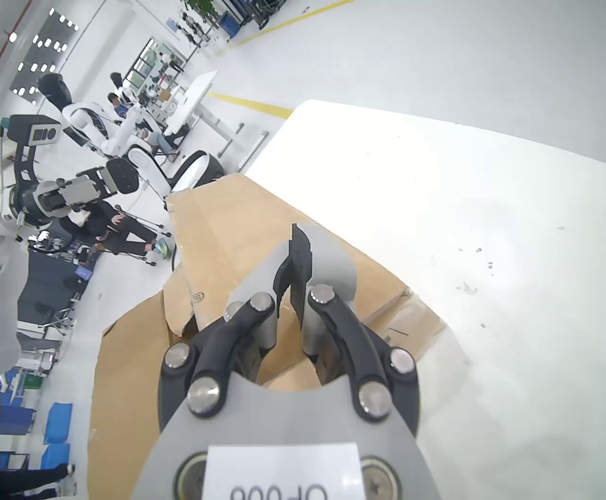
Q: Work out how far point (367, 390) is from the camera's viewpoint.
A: 0.056 meters
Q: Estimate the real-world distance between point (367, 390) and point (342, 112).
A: 0.577 meters
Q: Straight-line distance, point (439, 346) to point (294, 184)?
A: 0.412 meters
